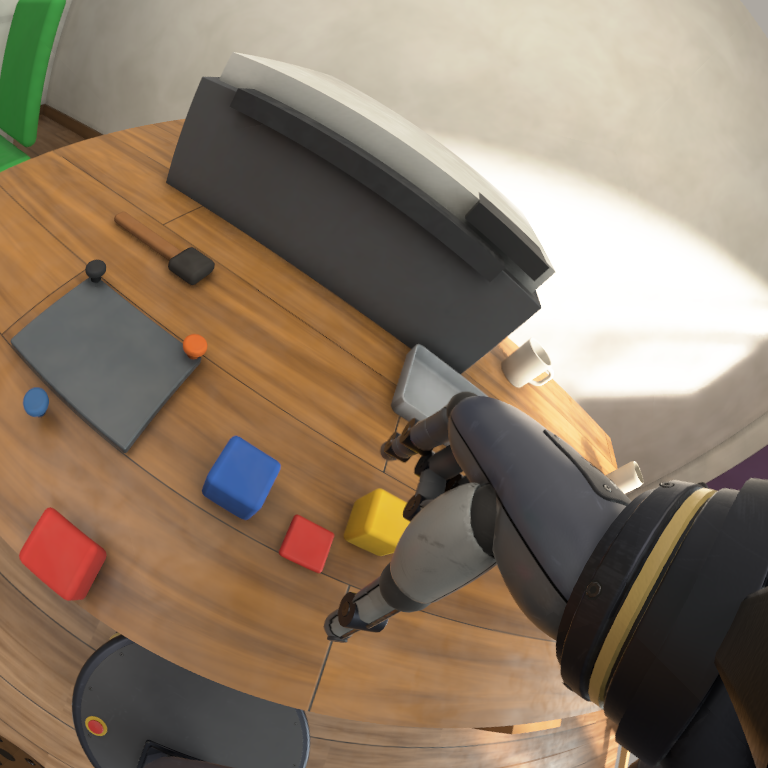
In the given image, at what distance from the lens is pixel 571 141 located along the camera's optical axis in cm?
100.2

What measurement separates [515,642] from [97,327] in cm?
62.5

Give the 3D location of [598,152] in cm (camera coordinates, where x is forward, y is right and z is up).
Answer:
(99.1, 88.2, 95.2)

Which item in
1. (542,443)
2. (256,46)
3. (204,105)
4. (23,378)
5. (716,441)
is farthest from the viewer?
(716,441)

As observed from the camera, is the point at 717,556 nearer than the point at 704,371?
Yes

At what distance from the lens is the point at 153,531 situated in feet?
0.721

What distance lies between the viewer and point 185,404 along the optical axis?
0.297 m

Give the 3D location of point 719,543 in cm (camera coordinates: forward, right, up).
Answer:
(3.2, 5.3, -2.5)

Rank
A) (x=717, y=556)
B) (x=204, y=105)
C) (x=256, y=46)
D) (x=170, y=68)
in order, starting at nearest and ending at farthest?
(x=717, y=556), (x=204, y=105), (x=256, y=46), (x=170, y=68)

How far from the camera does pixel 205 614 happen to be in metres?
0.207

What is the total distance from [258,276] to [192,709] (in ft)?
2.752

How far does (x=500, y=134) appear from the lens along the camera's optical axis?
1.075m

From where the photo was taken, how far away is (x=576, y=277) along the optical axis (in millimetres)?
1389

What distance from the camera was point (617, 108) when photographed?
83.1 cm

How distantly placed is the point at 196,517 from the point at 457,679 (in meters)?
0.329

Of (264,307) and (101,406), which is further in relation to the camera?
(264,307)

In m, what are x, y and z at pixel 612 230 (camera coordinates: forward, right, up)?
(1.188, 1.018, 0.684)

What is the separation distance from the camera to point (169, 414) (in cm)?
28.2

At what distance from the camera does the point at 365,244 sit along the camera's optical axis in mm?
457

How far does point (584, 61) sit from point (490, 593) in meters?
1.705

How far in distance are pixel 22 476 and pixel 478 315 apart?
575mm

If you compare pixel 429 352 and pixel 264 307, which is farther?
pixel 429 352

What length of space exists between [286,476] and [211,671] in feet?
0.660
